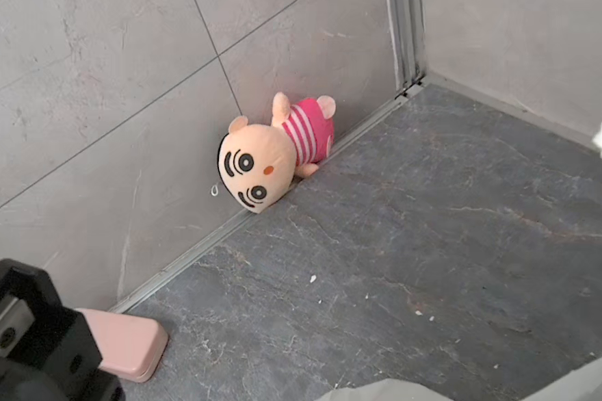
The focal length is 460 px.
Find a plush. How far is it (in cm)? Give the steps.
Position in the image: (277, 152)
Endpoints: (223, 183), (334, 101)
Span in pixels = √((334 − 223)² + (183 − 101)²) = 138 px
Physical span ≈ 19.0 cm
Depth = focal length × physical span / span in pixels = 460 × 19.0 / 138 = 63.3 cm
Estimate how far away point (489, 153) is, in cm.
56.5
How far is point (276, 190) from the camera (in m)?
0.639
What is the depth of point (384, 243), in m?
0.546
